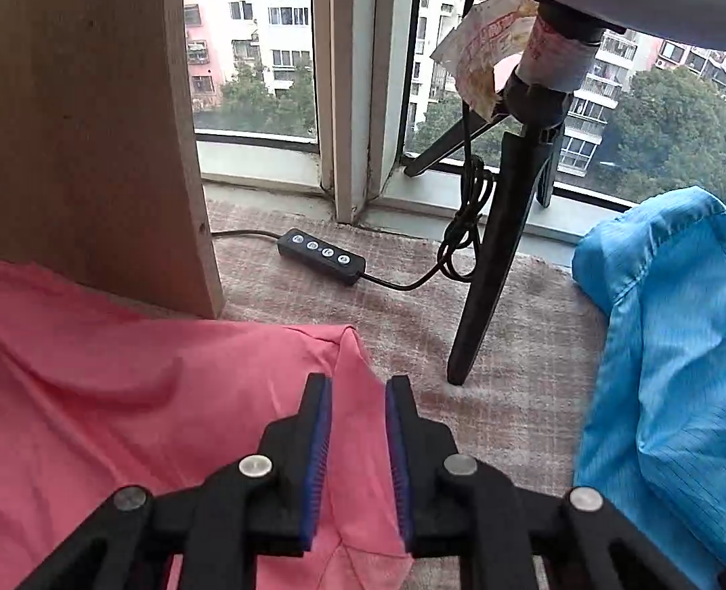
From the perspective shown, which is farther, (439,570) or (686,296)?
(686,296)

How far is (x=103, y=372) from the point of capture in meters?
0.23

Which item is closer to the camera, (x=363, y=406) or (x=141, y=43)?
(x=141, y=43)

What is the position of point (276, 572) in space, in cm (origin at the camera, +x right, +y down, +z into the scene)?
(-4.3, 14.1, 17.4)

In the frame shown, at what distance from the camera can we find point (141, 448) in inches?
8.36

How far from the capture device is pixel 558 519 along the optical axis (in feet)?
0.24

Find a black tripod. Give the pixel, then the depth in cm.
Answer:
[498,259], 18.3 cm

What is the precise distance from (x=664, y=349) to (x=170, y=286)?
0.34 m

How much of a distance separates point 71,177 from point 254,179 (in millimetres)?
154

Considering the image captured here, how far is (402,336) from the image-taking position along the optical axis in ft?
0.88

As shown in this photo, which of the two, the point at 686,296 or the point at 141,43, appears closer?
the point at 141,43

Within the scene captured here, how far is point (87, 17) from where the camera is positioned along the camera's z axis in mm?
147

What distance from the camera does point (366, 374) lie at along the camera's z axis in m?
0.23

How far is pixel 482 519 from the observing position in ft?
0.22

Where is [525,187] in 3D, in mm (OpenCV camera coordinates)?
(67, -44, 159)

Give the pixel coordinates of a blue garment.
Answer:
[714, 387]

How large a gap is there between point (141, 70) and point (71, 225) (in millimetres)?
150

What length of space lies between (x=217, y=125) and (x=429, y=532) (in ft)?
1.24

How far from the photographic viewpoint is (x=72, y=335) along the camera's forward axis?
24.8 centimetres
